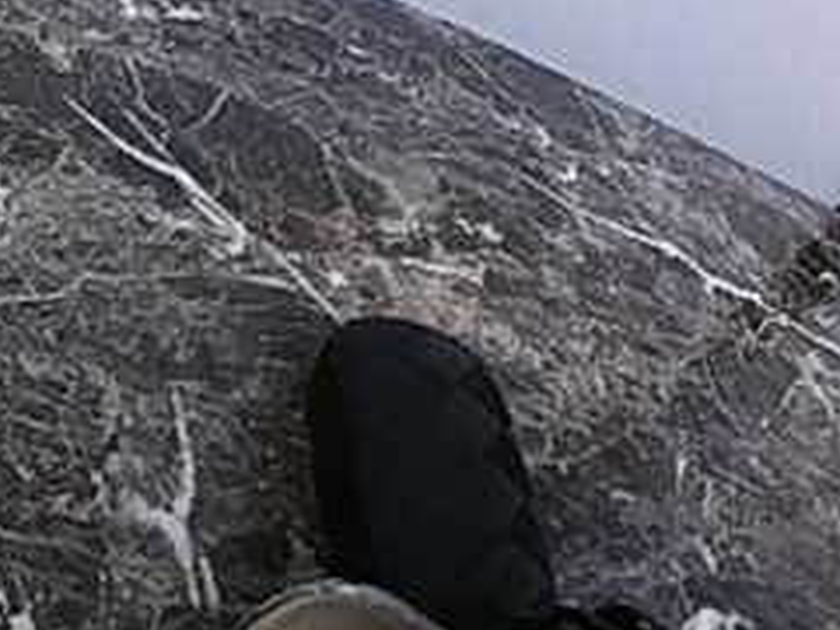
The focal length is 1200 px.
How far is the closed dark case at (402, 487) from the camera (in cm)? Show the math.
Real size ~ 6.2 cm
Endpoints: (316, 505), (522, 464)
Size in pixels = sqrt((522 - 316)**2 + (505 - 464)**2) = 210 px
Depth = focal length * real size / size in pixels = 1200 * 6.2 / 210 = 35.4 cm
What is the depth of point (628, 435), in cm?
48.0
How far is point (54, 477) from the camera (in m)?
0.31
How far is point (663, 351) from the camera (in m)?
0.54
